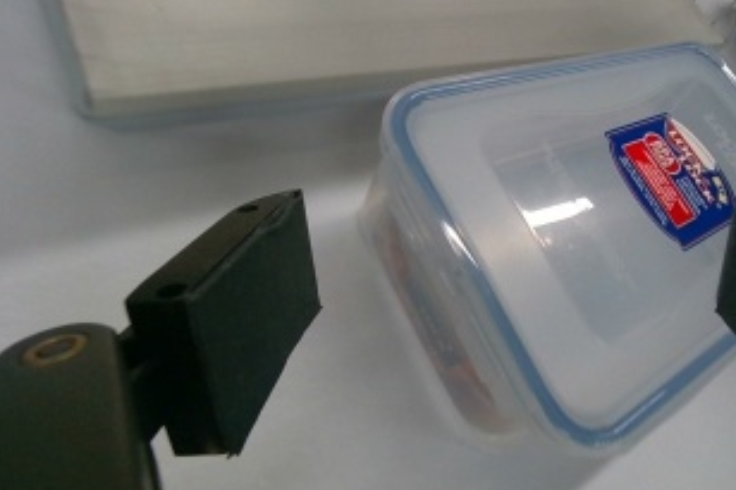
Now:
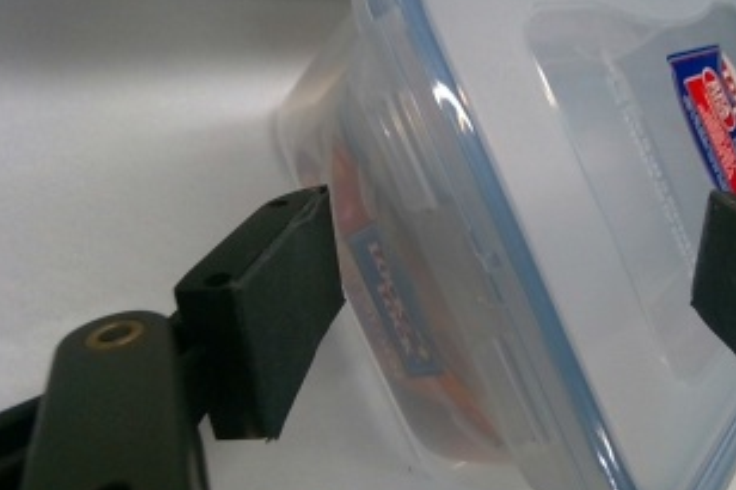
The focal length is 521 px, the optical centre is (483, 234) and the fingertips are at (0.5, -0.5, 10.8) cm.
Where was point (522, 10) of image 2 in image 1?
[480, 130]
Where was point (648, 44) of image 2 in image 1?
[588, 127]
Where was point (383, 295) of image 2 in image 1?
[424, 314]
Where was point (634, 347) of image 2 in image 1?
[559, 318]
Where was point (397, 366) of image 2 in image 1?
[440, 362]
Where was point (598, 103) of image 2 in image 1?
[537, 176]
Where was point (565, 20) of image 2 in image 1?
[514, 129]
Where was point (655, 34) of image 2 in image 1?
[597, 119]
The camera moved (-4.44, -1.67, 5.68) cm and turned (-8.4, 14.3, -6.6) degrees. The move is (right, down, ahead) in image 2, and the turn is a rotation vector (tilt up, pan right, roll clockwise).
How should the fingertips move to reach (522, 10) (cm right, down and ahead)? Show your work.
Same point in image 1: (480, 130)
Lens distortion: small
With the camera's turn undone = (480, 130) rotated by (8.4, -14.3, 6.6) degrees = (362, 35)
Shift in x = 362 - 522 = -160 px
Pixels from centre = 362 - 483 = -121 px
Depth = (focal length * move right - pixels from centre * move ahead) / shift = (521 * (-4.44) - (-121) * 5.68) / (-160) = (-2313.24 - (-687.28)) / (-160) = -1625.96 / (-160) = 10.2 cm
Right of the camera = (x - centre x) * depth / focal length = (522 - 483) * 10.2 / 521 = 0.8 cm
Down from the camera = (y - centre y) * depth / focal length = (10 - 234) * 10.2 / 521 = -4.4 cm
From the fingertips = (right, down, depth) - fingertips = (0.8, -4.4, 10.2) - (0.5, -0.5, 10.8) = (0.3, -3.9, -0.6) cm
If I closed now, would that point be between the fingertips? no
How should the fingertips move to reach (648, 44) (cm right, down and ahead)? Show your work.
Same point in image 1: (588, 127)
Lens distortion: small
With the camera's turn undone = (588, 127) rotated by (8.4, -14.3, 6.6) degrees = (474, 53)
Shift in x = 474 - 648 = -174 px
Pixels from centre = 474 - 483 = -9 px
Depth = (focal length * move right - pixels from centre * move ahead) / shift = (521 * (-4.44) - (-9) * 5.68) / (-174) = (-2313.24 - (-51.12)) / (-174) = -2262.12 / (-174) = 13.0 cm
Right of the camera = (x - centre x) * depth / focal length = (648 - 483) * 13.0 / 521 = 4.1 cm
Down from the camera = (y - centre y) * depth / focal length = (44 - 234) * 13.0 / 521 = -4.7 cm
From the fingertips = (right, down, depth) - fingertips = (4.1, -4.7, 13.0) - (0.5, -0.5, 10.8) = (3.6, -4.2, 2.2) cm
If I closed now, would that point be between the fingertips? no
